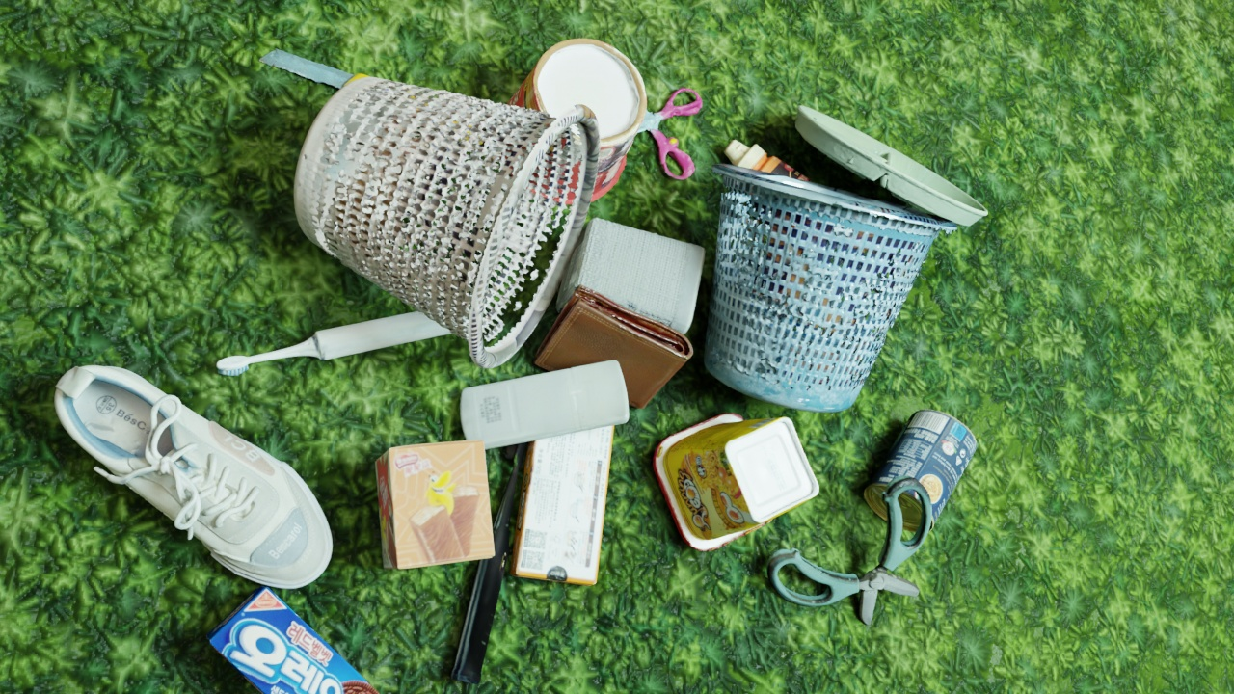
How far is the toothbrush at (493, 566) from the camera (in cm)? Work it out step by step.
Opposite edges: (522, 444), (464, 682)
Actual size across the line of sight ≈ 21.4 cm
Size in the image = sqrt((522 - 464)^2 + (682 - 444)^2) = 245 px
Focal length ≈ 880 px
Distance = focal length * actual size / size in the image = 880 * 21.4 / 245 = 76.9 cm
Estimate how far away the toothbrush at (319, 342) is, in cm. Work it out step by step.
Opposite edges: (217, 367), (435, 322)
Actual size across the line of sight ≈ 19.3 cm
Size in the image = sqrt((435 - 217)^2 + (367 - 322)^2) = 223 px
Distance = focal length * actual size / size in the image = 880 * 19.3 / 223 = 76.2 cm
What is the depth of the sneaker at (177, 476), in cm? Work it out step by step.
Opposite edges: (64, 373), (325, 569)
Actual size across the line of sight ≈ 24.9 cm
Size in the image = sqrt((325 - 64)^2 + (569 - 373)^2) = 326 px
Distance = focal length * actual size / size in the image = 880 * 24.9 / 326 = 67.2 cm
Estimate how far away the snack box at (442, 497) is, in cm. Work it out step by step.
Opposite edges: (434, 443), (434, 565)
Actual size across the line of sight ≈ 10.1 cm
Size in the image = 565 - 443 = 122 px
Distance = focal length * actual size / size in the image = 880 * 10.1 / 122 = 72.9 cm
